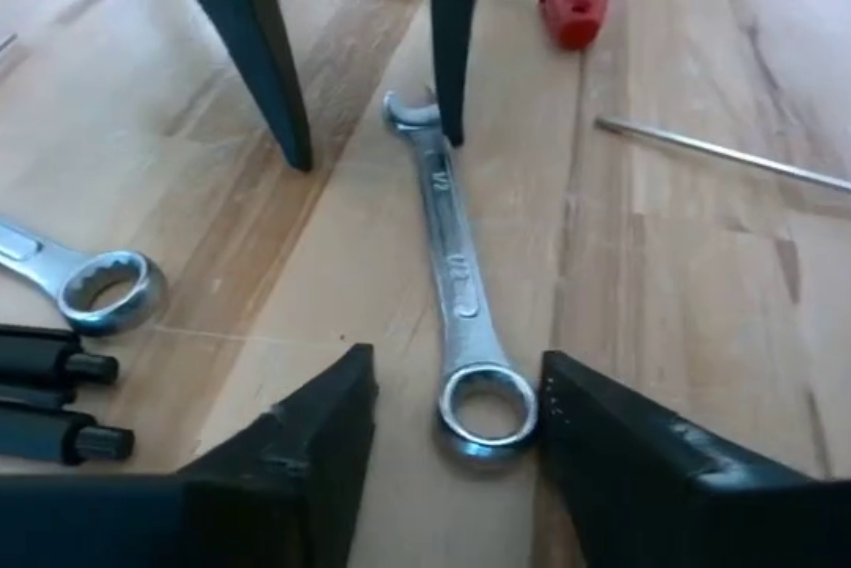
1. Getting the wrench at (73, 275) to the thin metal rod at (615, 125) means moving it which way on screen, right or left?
Right.
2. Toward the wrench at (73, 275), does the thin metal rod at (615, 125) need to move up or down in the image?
Down.
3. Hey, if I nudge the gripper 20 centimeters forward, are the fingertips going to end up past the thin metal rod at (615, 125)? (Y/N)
Y.
